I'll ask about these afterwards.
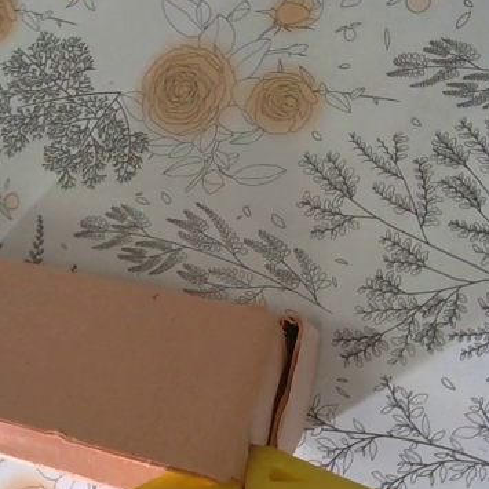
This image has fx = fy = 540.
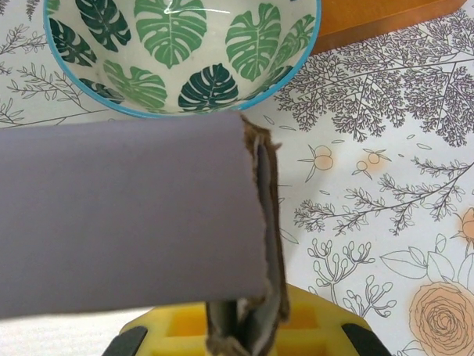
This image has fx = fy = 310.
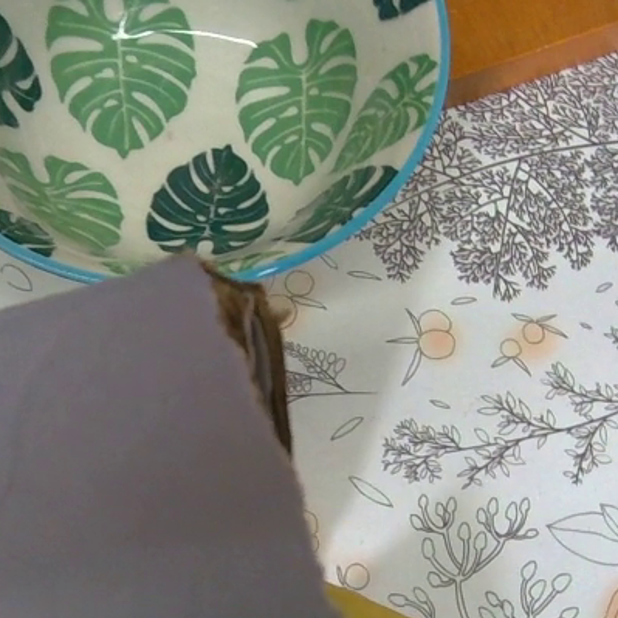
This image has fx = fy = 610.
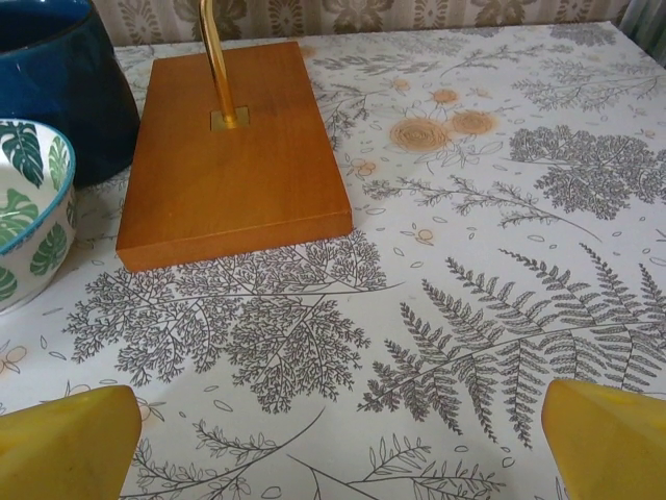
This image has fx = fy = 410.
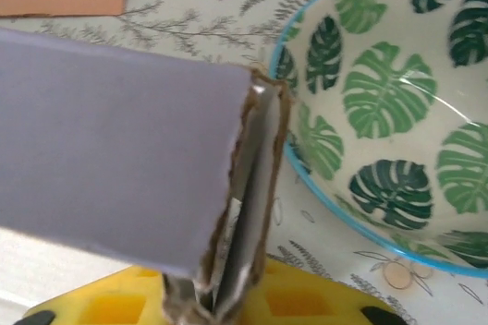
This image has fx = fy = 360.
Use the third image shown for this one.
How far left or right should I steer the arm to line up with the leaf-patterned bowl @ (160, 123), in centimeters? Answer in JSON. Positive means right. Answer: {"right_cm": -2}
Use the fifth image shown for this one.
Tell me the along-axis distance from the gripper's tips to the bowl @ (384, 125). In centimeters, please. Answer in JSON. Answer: {"value_cm": 9}
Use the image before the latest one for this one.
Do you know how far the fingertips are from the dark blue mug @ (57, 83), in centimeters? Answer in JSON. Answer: {"value_cm": 23}
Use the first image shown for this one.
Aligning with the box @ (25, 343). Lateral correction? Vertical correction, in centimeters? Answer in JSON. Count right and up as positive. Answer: {"right_cm": -4, "up_cm": 1}
